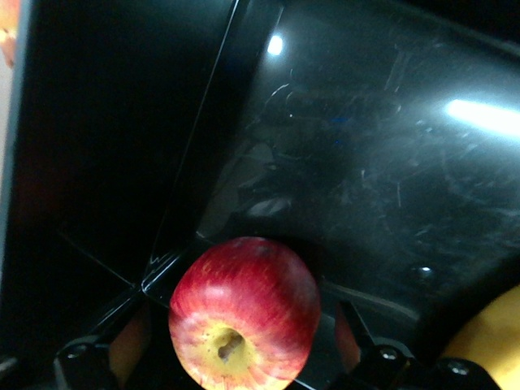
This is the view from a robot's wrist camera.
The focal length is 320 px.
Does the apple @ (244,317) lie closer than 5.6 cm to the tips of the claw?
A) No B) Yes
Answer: B)
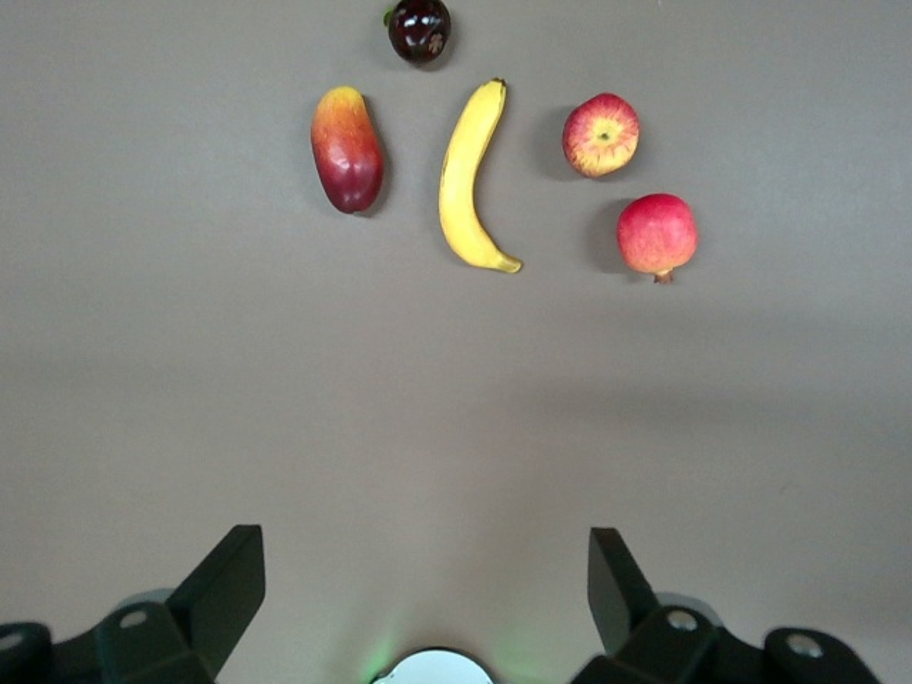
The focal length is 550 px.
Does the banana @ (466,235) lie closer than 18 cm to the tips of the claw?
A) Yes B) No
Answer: B)
